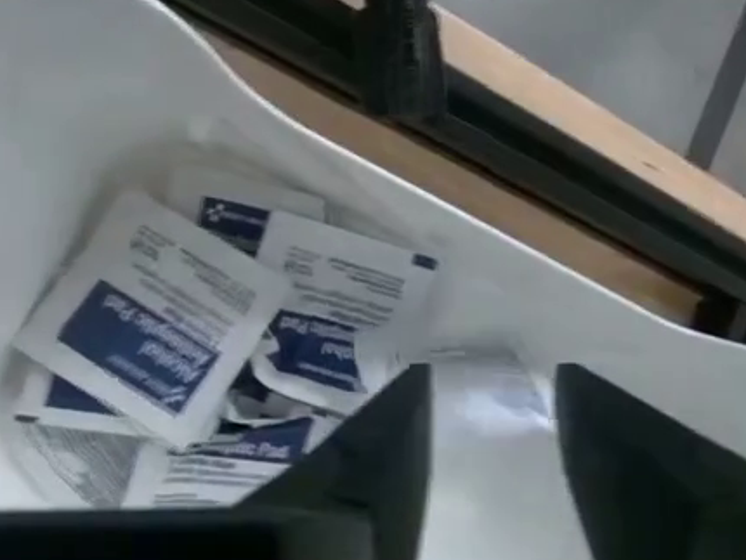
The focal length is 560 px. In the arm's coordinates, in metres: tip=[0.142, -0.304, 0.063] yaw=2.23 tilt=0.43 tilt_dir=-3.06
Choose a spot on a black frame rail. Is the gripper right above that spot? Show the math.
Black frame rail: at (542, 132)
Where the gripper would land: (430, 347)
Gap right in the image: about 0.031 m
Gap up in the image: about 0.065 m
Image right, in the arm's axes = (cos(yaw), sin(yaw)) = (cos(2.23), sin(2.23)) = (-0.612, 0.790)
Image up, in the arm's axes = (-sin(yaw), cos(yaw)) = (-0.790, -0.612)
Move = gap right * image right + gap up * image up = 0.031 * (-0.612, 0.790) + 0.065 * (-0.790, -0.612) = (-0.070, -0.015) m
Goal = tip + move = (0.142, -0.304) + (-0.070, -0.015) = (0.072, -0.319) m
Distance to move = sqrt((-0.070)^2 + (-0.015)^2) = 0.072 m
Lined up (within 0.02 m)? 0.072 >= 0.02, so no
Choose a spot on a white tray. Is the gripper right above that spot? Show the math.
White tray: at (578, 306)
Where the gripper would land: (430, 347)
Gap right in the image: about 0.030 m
Gap up in the image: about 0.013 m
Image right, in the arm's axes = (cos(yaw), sin(yaw)) = (cos(2.23), sin(2.23)) = (-0.612, 0.790)
Image up, in the arm's axes = (-sin(yaw), cos(yaw)) = (-0.790, -0.612)
Move = gap right * image right + gap up * image up = 0.030 * (-0.612, 0.790) + 0.013 * (-0.790, -0.612) = (-0.029, 0.016) m
Goal = tip + move = (0.142, -0.304) + (-0.029, 0.016) = (0.113, -0.288) m
Distance to move = sqrt((-0.029)^2 + 0.016^2) = 0.033 m
Lined up (within 0.02 m)? 0.033 >= 0.02, so no
